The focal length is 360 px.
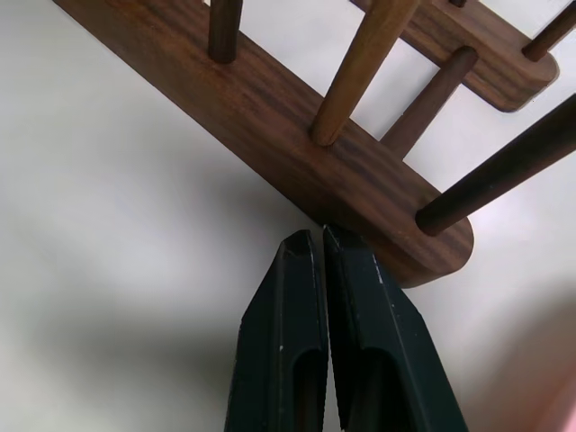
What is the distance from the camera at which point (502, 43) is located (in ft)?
0.498

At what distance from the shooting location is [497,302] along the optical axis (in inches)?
4.45

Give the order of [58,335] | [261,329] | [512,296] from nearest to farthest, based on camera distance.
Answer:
1. [261,329]
2. [58,335]
3. [512,296]

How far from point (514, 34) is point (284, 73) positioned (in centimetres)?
12.0

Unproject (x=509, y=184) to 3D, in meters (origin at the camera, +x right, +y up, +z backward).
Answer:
(0.045, 0.006, -0.071)

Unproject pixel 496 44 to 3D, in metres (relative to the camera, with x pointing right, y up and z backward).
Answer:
(0.090, 0.073, -0.150)

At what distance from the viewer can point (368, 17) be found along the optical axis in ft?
0.228

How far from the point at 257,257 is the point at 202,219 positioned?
0.019 meters

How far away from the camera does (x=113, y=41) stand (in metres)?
0.116

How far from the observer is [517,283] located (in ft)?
0.387

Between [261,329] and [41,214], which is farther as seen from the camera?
[41,214]

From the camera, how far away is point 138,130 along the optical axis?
0.357 ft

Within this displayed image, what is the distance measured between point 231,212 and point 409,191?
5.1 centimetres

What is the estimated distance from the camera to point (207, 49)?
104 millimetres

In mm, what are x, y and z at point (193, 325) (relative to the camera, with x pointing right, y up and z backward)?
(-23, -28, -91)

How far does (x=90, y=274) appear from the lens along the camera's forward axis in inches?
3.54

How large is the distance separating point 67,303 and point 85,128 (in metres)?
0.052

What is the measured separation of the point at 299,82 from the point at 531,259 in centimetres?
10.0

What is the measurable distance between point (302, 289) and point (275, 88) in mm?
63

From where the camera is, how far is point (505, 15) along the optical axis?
0.643ft

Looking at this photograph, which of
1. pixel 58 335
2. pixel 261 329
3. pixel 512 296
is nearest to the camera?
pixel 261 329

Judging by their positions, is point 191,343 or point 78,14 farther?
point 78,14

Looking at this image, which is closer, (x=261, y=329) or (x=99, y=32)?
(x=261, y=329)
